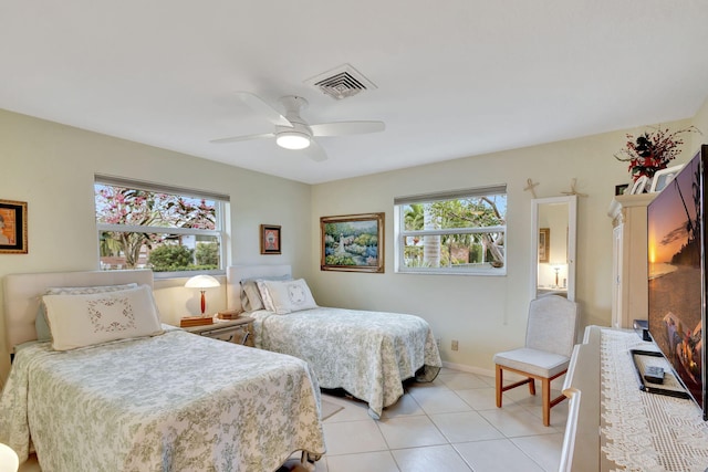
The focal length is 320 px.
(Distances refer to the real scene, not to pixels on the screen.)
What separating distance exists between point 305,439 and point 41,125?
116 inches

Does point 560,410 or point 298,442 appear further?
point 560,410

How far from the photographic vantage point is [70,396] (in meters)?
1.52

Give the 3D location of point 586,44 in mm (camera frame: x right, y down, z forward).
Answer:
(1101, -905, 1507)

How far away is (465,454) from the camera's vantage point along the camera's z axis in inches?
81.5

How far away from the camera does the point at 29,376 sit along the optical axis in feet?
6.13

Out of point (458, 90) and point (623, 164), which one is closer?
point (458, 90)

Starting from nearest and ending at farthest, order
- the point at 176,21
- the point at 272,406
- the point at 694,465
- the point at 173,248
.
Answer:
the point at 694,465, the point at 176,21, the point at 272,406, the point at 173,248

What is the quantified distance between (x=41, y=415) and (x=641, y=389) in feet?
9.09

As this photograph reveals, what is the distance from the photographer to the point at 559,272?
289cm

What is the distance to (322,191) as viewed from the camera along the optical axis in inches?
184

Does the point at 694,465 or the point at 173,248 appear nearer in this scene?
the point at 694,465

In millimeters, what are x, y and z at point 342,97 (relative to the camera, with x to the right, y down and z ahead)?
(-72, -862, 1986)

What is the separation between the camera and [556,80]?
183 cm

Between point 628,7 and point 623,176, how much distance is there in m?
1.82

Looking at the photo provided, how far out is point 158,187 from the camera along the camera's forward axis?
310cm

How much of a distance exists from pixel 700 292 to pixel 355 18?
4.83ft

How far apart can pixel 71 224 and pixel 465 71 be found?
3105 mm

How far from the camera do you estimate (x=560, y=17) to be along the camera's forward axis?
1.33 m

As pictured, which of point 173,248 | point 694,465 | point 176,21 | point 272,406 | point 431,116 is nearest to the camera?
point 694,465

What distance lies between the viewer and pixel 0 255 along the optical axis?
87.7 inches

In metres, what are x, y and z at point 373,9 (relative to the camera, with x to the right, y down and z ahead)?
(0.08, -0.92, 1.29)

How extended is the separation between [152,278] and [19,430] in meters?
1.28
